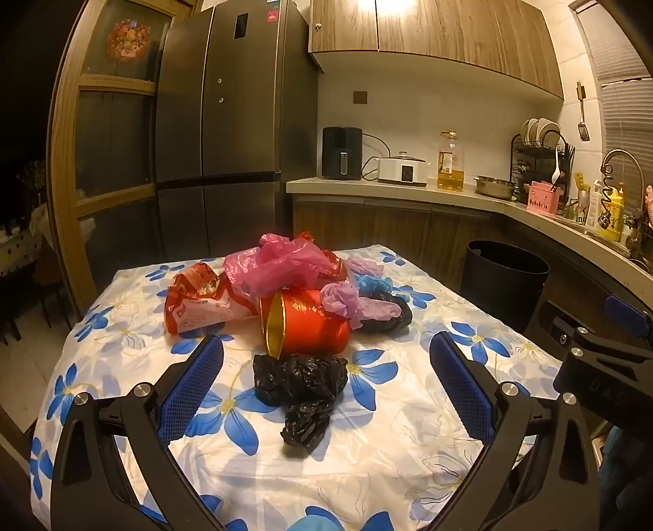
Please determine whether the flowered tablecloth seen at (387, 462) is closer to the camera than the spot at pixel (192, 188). yes
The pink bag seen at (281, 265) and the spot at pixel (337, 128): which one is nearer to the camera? pink bag seen at (281, 265)
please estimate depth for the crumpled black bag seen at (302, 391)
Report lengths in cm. 19.4
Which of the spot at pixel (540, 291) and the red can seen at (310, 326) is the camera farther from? spot at pixel (540, 291)
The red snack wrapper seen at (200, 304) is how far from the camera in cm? 29.2
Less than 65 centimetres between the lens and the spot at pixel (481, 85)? no
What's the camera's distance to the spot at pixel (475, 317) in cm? 37.8
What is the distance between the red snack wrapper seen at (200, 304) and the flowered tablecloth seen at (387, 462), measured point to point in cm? 27.7
